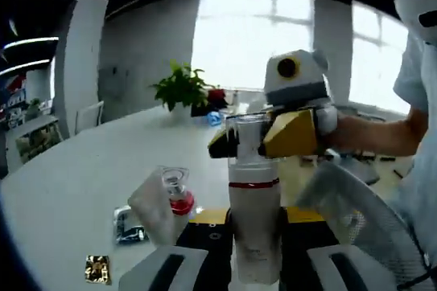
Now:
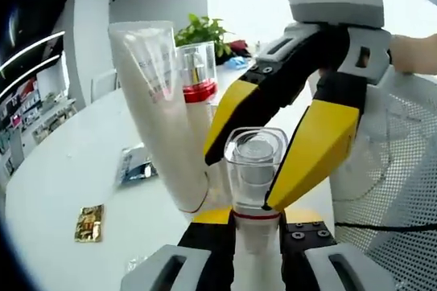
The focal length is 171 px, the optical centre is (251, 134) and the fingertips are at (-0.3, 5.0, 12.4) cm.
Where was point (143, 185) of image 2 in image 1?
[139, 246]
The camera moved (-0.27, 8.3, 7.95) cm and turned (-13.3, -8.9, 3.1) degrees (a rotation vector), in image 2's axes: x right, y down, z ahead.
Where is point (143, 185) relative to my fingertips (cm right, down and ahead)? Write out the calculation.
Match in image 1: (139, 246)
Lens distortion: too large to triangulate
Estimated depth: about 20.0 cm
Right of the camera: about -15.3 cm
Down from the camera: about 7.2 cm
Offset = (right, down, depth) - fingertips = (-15.3, 7.2, 20.0) - (-0.3, 5.0, 12.4) = (-15.0, 2.2, 7.6) cm
Between the fingers? no
